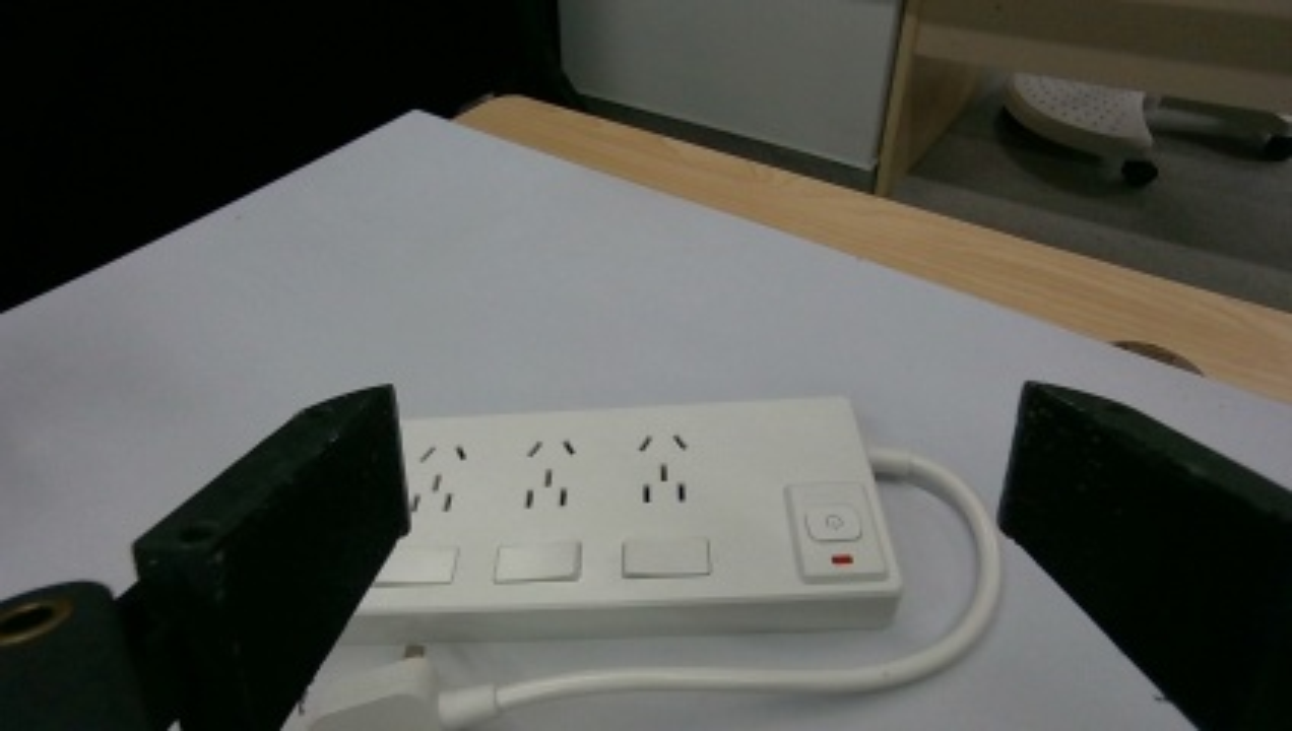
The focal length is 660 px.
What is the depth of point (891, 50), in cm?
126.8
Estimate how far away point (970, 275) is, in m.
0.38
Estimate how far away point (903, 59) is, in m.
1.27
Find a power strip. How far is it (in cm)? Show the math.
Location: (674, 519)
Edges: (616, 412), (624, 634)
Size in the image = √((624 − 616)² + (634 − 412)²) = 222 px
True size ≈ 8.5 cm
Distance = focal length × true size / size in the image = 660 × 8.5 / 222 = 25.3 cm
